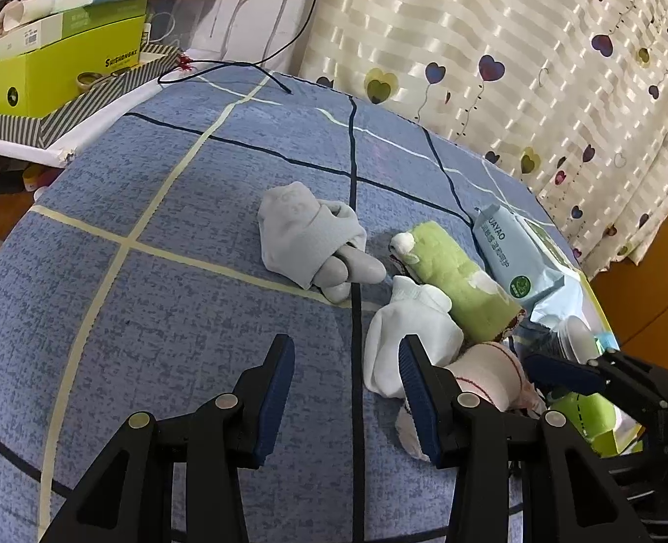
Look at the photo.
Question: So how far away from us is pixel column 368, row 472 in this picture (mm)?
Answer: 139 millimeters, roughly.

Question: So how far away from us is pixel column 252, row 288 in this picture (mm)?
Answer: 187 millimeters, roughly.

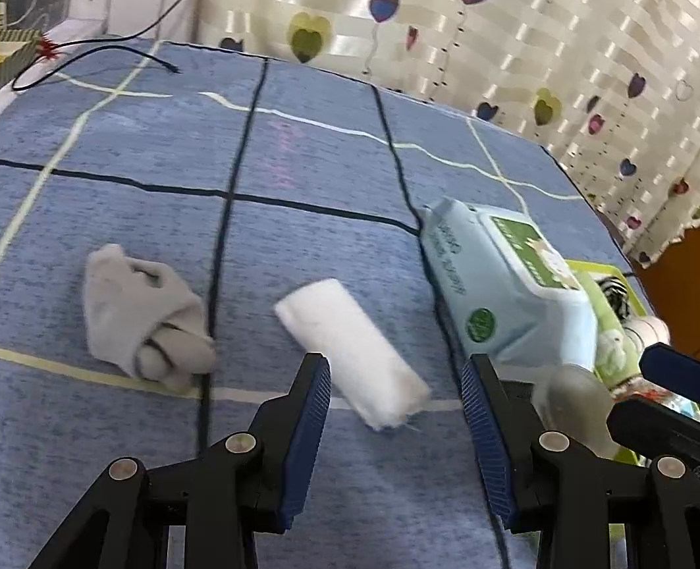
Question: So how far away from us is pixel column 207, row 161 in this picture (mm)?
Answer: 321 millimeters, roughly.

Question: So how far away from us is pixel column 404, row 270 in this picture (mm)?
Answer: 312 millimeters, roughly.

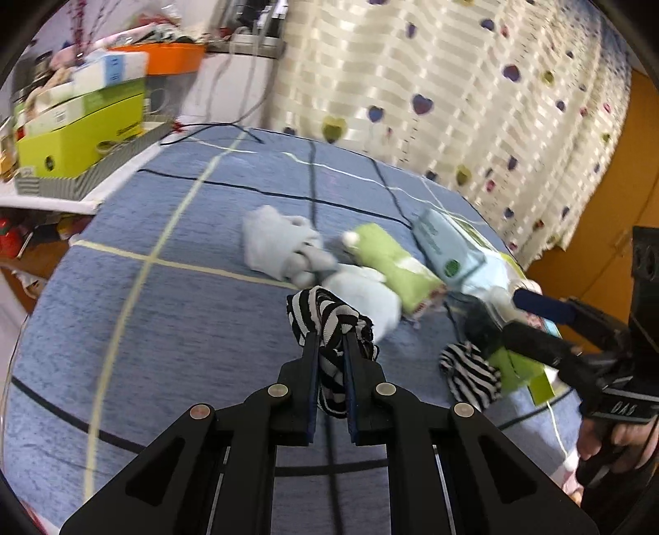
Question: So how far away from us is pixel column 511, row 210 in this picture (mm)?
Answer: 856 millimeters, roughly.

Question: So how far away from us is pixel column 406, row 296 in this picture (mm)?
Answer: 215 millimeters, roughly.

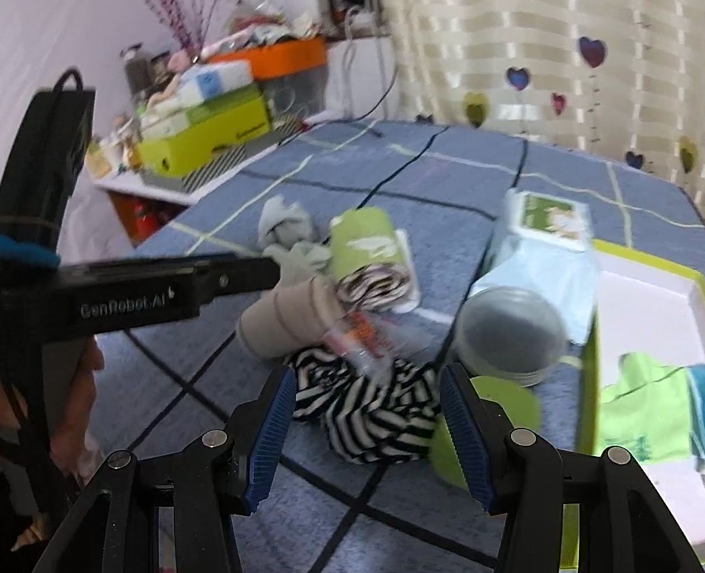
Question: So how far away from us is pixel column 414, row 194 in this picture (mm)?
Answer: 417 millimeters, roughly.

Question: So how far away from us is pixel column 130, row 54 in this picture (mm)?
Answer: 744 millimeters, roughly.

